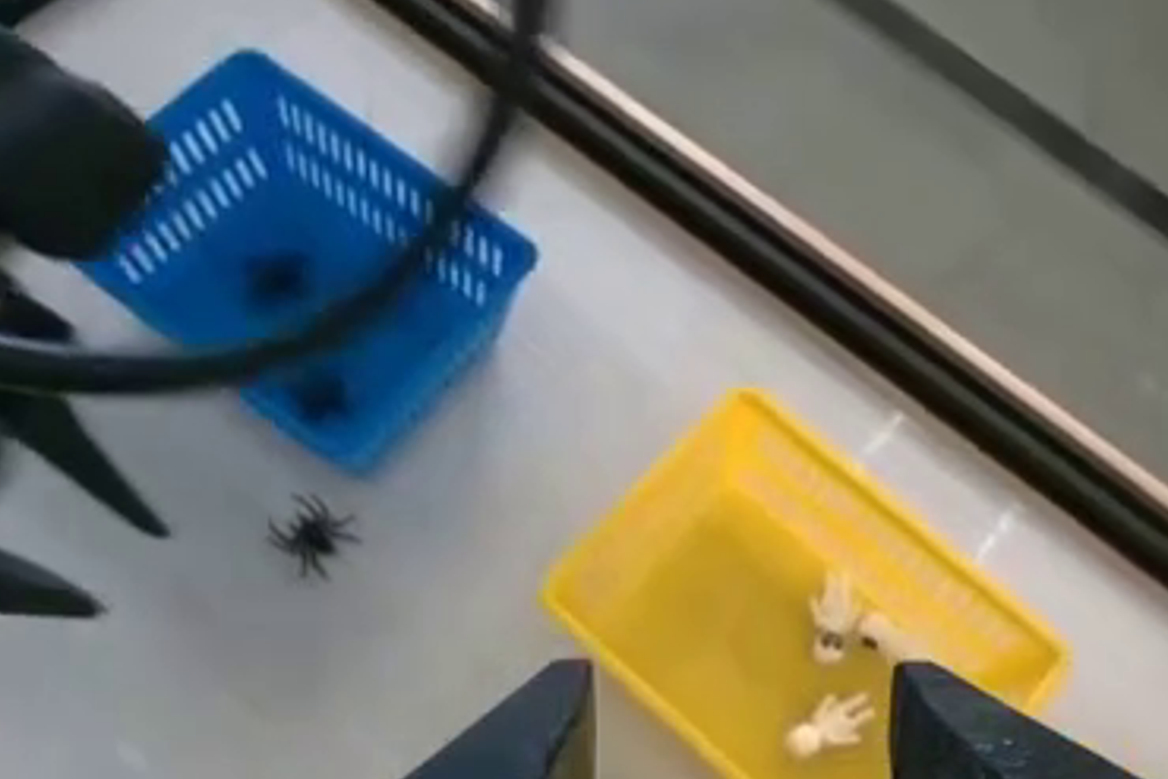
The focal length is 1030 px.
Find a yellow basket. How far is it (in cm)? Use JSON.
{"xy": [806, 667], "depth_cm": 39.4}
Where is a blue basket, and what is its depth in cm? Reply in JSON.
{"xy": [314, 253], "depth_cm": 43.4}
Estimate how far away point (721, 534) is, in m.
0.408
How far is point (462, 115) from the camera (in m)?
0.473
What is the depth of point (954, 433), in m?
0.444
